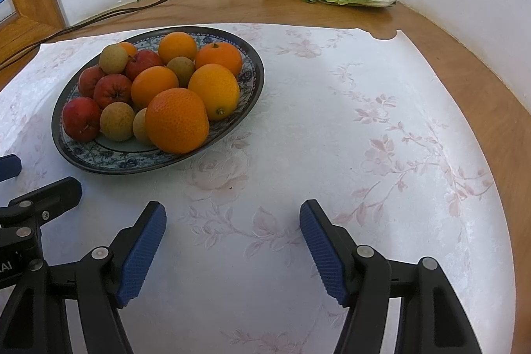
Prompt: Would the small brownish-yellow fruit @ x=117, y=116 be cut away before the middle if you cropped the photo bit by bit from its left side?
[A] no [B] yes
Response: B

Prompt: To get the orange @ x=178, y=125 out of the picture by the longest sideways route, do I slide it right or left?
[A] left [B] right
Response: B

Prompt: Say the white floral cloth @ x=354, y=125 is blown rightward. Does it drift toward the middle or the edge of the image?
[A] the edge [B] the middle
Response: A

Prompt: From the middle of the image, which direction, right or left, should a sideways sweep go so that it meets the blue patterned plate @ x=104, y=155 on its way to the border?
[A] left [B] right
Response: A

